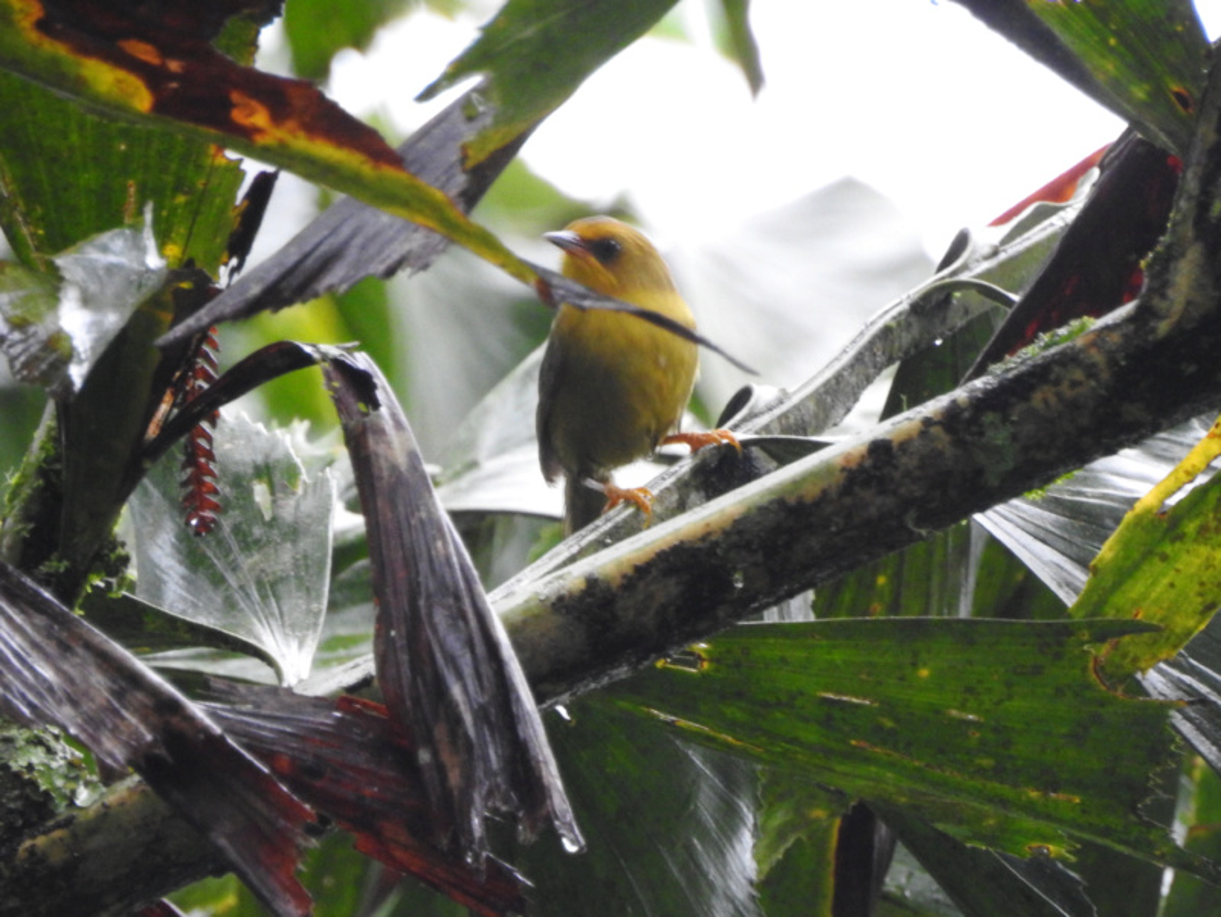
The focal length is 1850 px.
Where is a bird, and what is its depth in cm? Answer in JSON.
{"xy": [612, 370], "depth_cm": 48.3}
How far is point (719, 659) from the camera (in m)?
0.27
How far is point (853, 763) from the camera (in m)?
0.27
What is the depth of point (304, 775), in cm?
24.3
